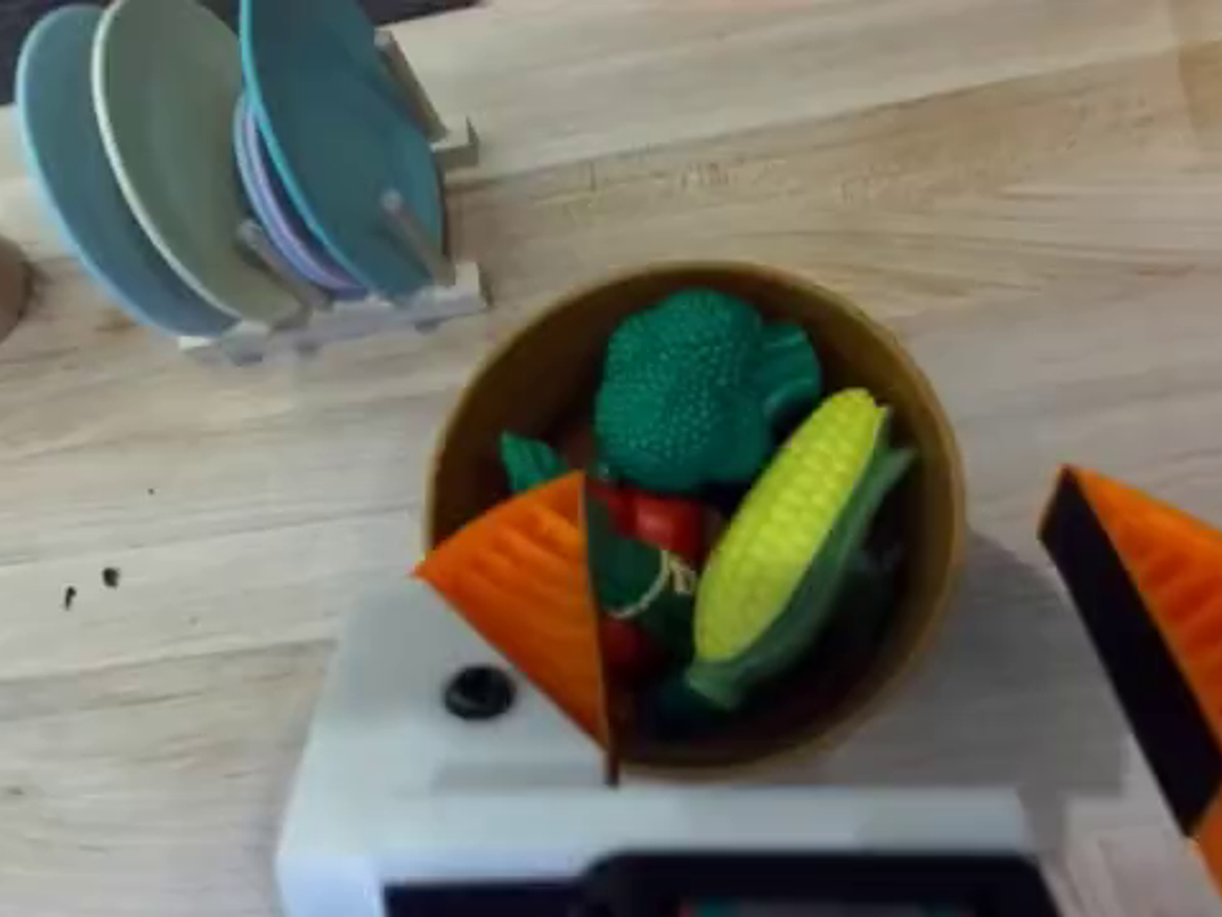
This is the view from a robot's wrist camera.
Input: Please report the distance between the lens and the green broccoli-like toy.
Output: Around 0.24 m
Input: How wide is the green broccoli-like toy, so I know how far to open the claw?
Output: Around 0.05 m
